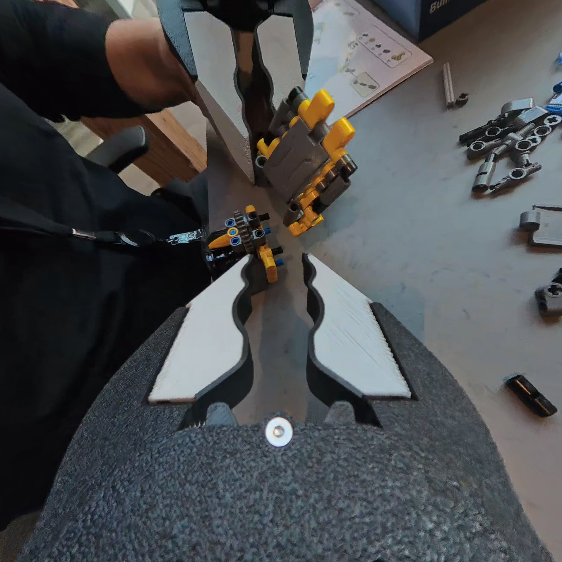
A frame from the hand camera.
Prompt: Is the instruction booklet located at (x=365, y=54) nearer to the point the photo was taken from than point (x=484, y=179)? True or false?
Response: false

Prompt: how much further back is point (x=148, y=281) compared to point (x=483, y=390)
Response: 103 mm

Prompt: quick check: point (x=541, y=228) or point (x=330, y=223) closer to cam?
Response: point (x=541, y=228)

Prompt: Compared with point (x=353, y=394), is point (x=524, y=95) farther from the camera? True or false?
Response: true

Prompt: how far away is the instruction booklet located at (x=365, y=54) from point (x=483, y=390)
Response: 285 mm

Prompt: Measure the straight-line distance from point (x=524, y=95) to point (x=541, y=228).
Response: 98 mm

